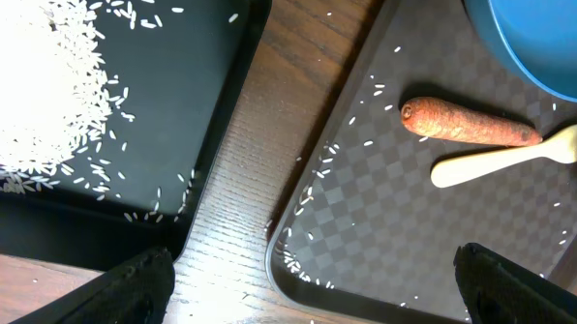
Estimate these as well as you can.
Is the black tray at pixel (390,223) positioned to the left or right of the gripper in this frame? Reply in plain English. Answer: With respect to the fingers, the black tray at pixel (390,223) is located on the right.
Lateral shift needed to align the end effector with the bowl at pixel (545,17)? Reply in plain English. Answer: For the fingers to line up with the bowl, the hand should shift 6.7in right.
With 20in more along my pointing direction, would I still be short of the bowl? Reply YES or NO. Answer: NO
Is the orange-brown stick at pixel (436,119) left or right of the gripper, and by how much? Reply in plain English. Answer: The TCP must translate sideways to align with the orange-brown stick, by 3.2in right.
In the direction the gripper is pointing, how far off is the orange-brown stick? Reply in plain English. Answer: Along the tool axis, the orange-brown stick sits beyond the tool tip by 4.8in.
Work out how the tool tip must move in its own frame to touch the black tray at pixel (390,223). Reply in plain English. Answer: Measured from the fingertips in gripper coordinates, the black tray at pixel (390,223) lies 2.5in right, 3.6in down and 5.1in forward.
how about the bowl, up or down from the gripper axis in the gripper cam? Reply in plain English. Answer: In the wrist camera image, pointing straight at the bowl requires the gripper to move up.
